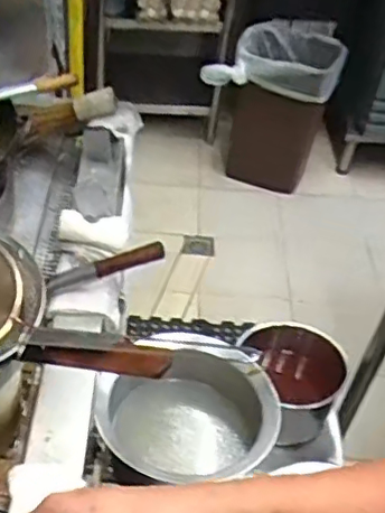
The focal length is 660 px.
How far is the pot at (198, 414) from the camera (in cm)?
104.3
